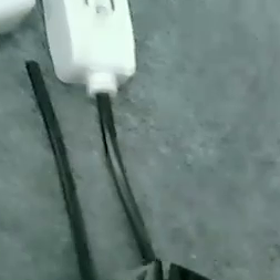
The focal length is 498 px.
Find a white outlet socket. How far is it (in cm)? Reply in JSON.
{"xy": [86, 18], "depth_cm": 18.3}
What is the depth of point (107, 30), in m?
0.188
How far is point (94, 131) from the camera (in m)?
0.194
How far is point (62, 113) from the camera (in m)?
0.186
